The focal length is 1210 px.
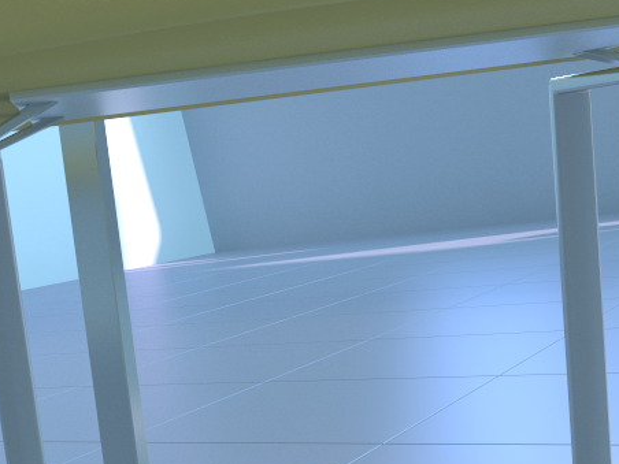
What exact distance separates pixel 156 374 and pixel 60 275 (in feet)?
10.4

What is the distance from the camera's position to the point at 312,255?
4.88m

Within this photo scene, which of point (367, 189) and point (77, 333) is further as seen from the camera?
point (367, 189)

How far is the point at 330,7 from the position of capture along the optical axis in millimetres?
378

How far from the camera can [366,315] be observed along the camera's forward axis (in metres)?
2.54

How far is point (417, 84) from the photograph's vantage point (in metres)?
5.58

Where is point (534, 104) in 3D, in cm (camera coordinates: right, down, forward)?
(94, -53, 536)

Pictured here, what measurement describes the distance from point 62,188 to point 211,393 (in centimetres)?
354

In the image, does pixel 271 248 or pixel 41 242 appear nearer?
pixel 41 242

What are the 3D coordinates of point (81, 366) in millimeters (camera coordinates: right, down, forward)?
(-424, 249, 2229)

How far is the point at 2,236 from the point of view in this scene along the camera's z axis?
2.35 feet

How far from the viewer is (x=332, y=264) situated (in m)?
4.19

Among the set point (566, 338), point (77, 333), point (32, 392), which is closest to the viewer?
point (32, 392)

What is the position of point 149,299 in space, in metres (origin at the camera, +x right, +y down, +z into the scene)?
(-0.48, 0.20, 3.63)

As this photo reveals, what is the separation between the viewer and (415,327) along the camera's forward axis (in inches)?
88.5

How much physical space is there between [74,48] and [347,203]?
5404 millimetres

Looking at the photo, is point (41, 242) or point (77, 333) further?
point (41, 242)

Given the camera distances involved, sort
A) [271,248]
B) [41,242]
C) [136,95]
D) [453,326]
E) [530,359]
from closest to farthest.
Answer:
[136,95], [530,359], [453,326], [41,242], [271,248]

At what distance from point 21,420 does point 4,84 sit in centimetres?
37

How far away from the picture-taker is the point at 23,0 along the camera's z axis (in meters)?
0.33

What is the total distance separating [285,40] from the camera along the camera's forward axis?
0.39 m

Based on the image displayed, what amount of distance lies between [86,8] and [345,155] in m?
5.43

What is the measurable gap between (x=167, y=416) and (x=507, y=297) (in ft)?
3.75
